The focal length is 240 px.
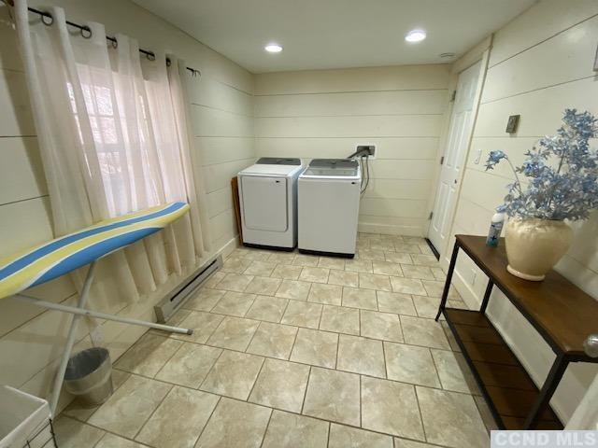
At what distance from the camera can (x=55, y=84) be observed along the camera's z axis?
1093mm

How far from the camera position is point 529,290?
104 centimetres

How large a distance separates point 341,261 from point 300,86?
2.26 metres

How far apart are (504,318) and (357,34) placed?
237cm

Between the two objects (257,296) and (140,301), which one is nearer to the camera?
(140,301)

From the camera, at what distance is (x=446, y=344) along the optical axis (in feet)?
5.38

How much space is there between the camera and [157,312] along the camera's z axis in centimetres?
183

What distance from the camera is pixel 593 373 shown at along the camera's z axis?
100 centimetres

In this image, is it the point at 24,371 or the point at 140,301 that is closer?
the point at 24,371

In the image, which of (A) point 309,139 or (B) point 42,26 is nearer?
(B) point 42,26

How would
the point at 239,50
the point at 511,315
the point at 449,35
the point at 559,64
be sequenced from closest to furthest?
the point at 559,64
the point at 511,315
the point at 449,35
the point at 239,50

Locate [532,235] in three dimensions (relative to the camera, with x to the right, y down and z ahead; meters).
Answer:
(0.99, 0.05, 1.03)

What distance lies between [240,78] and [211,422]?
3190 millimetres

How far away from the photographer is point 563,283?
3.67 feet

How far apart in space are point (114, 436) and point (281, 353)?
2.92ft

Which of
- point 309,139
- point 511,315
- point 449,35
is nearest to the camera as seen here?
point 511,315

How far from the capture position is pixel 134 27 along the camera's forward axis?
1.54 meters

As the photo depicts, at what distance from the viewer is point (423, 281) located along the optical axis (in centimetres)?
235

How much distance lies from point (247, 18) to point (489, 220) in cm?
229

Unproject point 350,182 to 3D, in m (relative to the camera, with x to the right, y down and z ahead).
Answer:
(0.53, -0.43, 2.50)

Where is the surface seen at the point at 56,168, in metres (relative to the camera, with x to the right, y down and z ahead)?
(-1.13, -0.26, 1.13)

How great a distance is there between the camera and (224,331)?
5.79ft

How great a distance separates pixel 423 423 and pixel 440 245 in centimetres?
205
